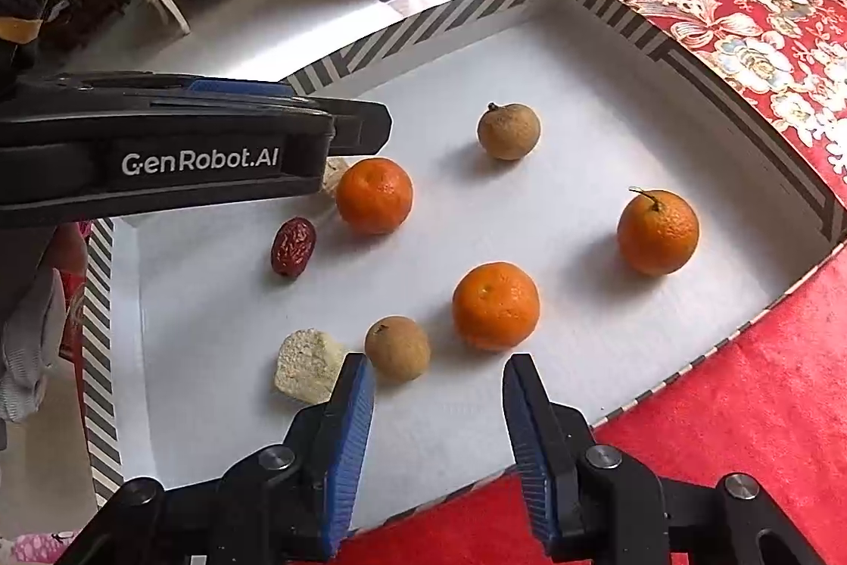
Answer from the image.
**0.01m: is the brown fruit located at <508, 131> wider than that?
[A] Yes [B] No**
[A] Yes

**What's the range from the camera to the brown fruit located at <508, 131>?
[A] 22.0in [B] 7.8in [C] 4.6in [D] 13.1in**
[B] 7.8in

